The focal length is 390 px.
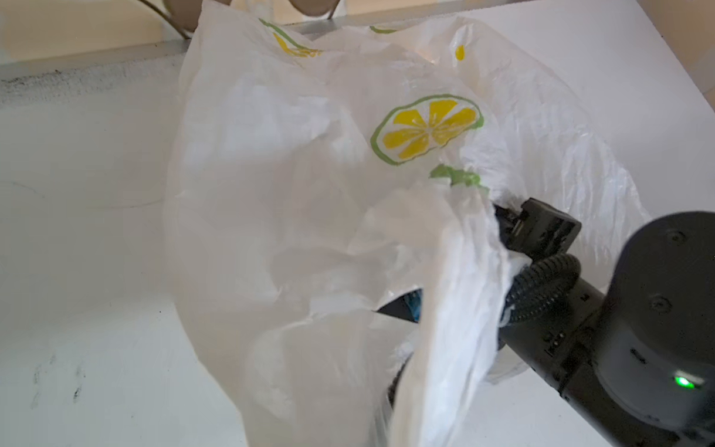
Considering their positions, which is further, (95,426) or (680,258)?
(95,426)

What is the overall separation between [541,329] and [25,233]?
388 millimetres

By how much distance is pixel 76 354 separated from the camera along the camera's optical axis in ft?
1.012

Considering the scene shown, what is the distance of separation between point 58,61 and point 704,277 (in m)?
0.522

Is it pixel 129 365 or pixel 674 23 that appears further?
pixel 674 23

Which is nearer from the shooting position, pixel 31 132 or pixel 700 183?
pixel 31 132

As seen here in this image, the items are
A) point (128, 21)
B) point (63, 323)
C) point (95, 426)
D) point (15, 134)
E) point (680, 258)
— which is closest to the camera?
point (680, 258)

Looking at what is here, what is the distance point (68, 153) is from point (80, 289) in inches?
4.63

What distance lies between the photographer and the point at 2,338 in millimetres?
309

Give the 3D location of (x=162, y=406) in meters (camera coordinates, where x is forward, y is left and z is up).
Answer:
(0.298, 0.142, -0.128)

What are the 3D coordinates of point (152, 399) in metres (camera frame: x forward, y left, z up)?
(0.299, 0.150, -0.123)

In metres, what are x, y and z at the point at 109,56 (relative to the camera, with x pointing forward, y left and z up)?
(0.434, 0.236, 0.148)

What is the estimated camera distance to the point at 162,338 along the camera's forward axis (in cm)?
31.9

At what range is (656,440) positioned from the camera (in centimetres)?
15.1

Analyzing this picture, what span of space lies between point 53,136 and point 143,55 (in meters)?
0.113

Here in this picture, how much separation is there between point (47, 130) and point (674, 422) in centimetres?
48.2

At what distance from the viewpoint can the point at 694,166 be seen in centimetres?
46.8

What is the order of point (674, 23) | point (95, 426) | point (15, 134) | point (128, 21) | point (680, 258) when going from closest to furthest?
point (680, 258) → point (95, 426) → point (15, 134) → point (128, 21) → point (674, 23)

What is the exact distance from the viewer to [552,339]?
0.191 metres

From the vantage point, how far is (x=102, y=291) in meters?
0.330

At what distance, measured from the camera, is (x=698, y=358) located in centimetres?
10.3

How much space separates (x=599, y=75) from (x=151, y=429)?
615mm

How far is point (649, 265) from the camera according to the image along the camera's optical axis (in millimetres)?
124
